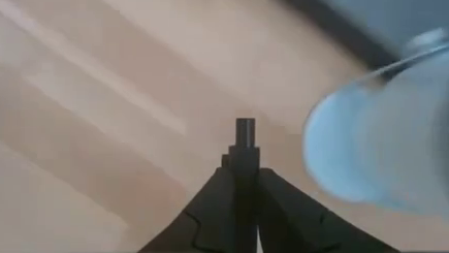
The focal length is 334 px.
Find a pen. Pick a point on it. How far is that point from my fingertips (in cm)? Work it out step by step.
Where the fingertips would meet: at (252, 187), depth ≈ 10.9 cm
Pen: at (245, 132), depth ≈ 11.0 cm
Forward = object depth − fingertip depth = 11.0 − 10.9 = 0.1 cm
Right of the fingertips ≈ -0.2 cm
Down from the fingertips ≈ -1.8 cm
Straight-line distance = √(forward² + right² + down²) = √(0.1² + (-0.2)² + (-1.8)²) = 1.8 cm
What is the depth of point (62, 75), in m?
0.28
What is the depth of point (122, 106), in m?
0.28
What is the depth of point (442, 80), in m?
0.16
